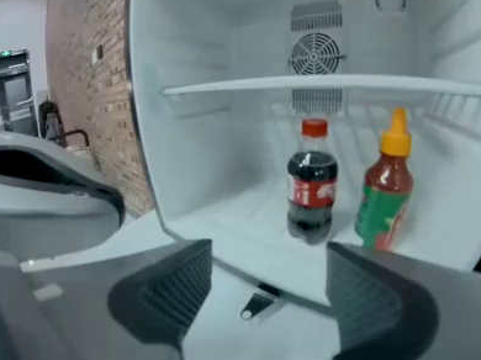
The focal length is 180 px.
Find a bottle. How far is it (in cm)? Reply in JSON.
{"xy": [311, 167], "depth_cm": 19.8}
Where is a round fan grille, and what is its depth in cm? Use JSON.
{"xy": [315, 54], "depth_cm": 27.4}
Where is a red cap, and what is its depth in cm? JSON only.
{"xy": [315, 127], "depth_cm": 19.0}
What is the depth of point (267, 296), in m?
0.203
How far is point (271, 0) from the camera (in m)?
0.284
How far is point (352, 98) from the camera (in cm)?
28.0
